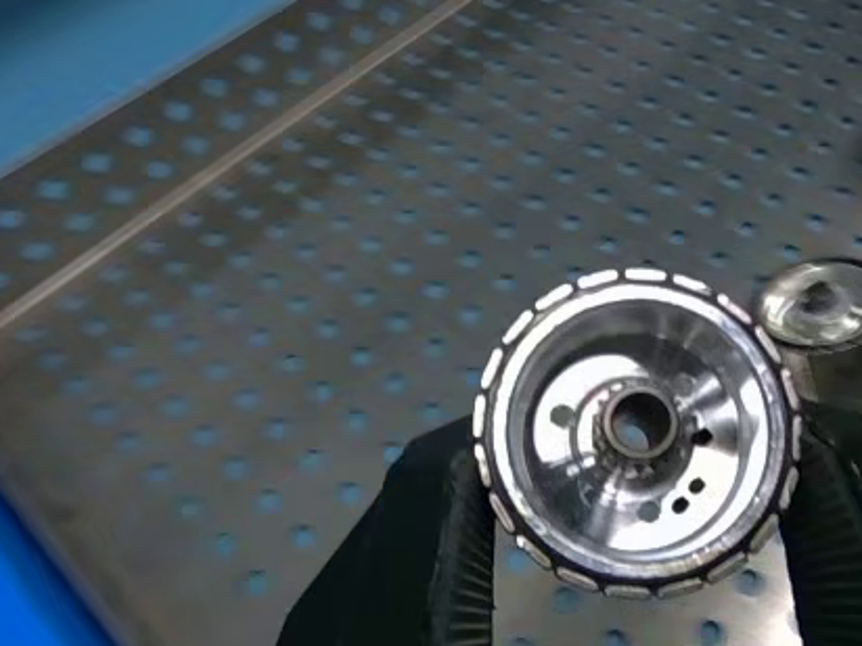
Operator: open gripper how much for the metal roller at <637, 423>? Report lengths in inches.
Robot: Approximately 1.4 inches.
